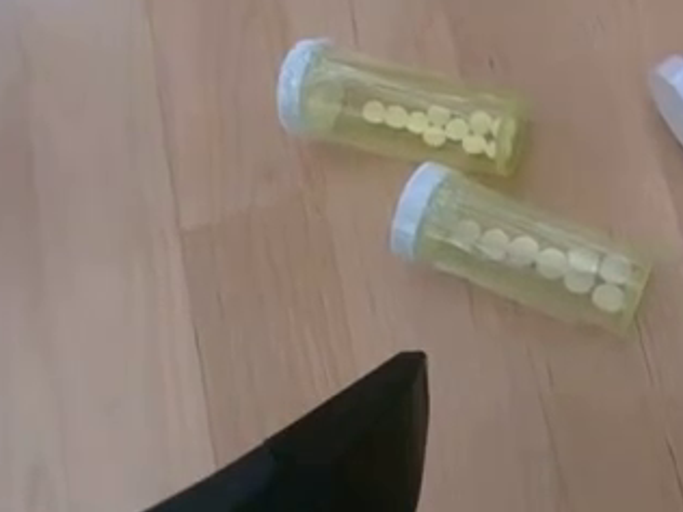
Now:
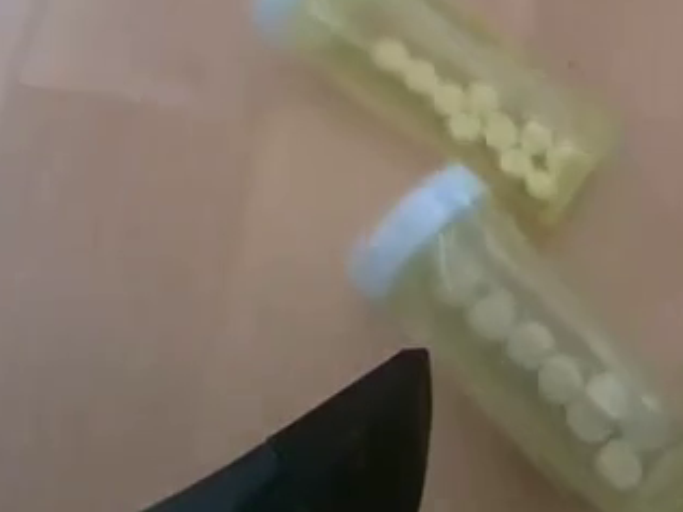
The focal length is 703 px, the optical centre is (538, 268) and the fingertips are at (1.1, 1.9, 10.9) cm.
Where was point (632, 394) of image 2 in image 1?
[601, 254]
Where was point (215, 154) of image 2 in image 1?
[301, 219]
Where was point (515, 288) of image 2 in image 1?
[499, 220]
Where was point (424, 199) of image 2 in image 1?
[418, 190]
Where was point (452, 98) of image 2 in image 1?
[420, 120]
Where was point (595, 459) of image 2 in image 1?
[591, 301]
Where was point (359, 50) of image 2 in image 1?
[356, 117]
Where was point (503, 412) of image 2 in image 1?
[522, 297]
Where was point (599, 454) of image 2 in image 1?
[592, 297]
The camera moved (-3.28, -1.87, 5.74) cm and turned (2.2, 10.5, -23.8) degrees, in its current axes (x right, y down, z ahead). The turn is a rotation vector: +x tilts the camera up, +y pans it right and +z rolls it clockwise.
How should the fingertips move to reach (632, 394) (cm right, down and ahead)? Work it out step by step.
In image 1: (601, 254)
Lens distortion: small
Corrected for the turn = (601, 254) rotated by (-2.2, -10.5, 23.8) degrees = (470, 280)
Disparity in x = 470 − 632 = -162 px
Pixels from centre = 470 − 538 = -68 px
Depth = (focal length × move right − pixels from centre × move ahead) ÷ disparity = (703 × (-3.28) − (-68) × 5.74) ÷ (-162) = (-2305.84 − (-390.32)) ÷ (-162) = -1915.52 ÷ (-162) = 11.8 cm
Right of the camera = (x − centre x) × depth ÷ focal length = (632 − 538) × 11.8 ÷ 703 = 1.6 cm
Down from the camera = (y − centre y) × depth ÷ focal length = (394 − 268) × 11.8 ÷ 703 = 2.1 cm
From the fingertips = (right, down, depth) − fingertips = (1.6, 2.1, 11.8) − (1.1, 1.9, 10.9) = (0.5, 0.2, 0.9) cm
Between the fingers? maybe
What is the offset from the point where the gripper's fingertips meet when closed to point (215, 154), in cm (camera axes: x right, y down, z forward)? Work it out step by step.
In image 1: (301, 219)
Lens distortion: small
Corrected for the turn = (301, 219) rotated by (-2.2, -10.5, 23.8) degrees = (191, 117)
Disparity in y = 117 − 154 = -37 px
Pixels from centre = 117 − 268 = -151 px
Depth = (focal length × move down − pixels from centre × move ahead) ÷ disparity = (703 × (-1.87) − (-151) × 5.74) ÷ (-37) = (-1314.61 − (-866.74)) ÷ (-37) = -447.87 ÷ (-37) = 12.1 cm
Right of the camera = (x − centre x) × depth ÷ focal length = (215 − 538) × 12.1 ÷ 703 = -5.6 cm
Down from the camera = (y − centre y) × depth ÷ focal length = (154 − 268) × 12.1 ÷ 703 = -2.0 cm
From the fingertips = (right, down, depth) − fingertips = (-5.6, -2.0, 12.1) − (1.1, 1.9, 10.9) = (-6.7, -3.9, 1.2) cm
Between the fingers? no
